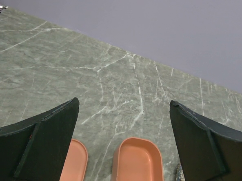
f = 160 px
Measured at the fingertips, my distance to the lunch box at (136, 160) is 11 inches.
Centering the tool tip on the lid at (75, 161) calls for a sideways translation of 4 inches to the left.
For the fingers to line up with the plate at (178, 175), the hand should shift 5 inches to the right.
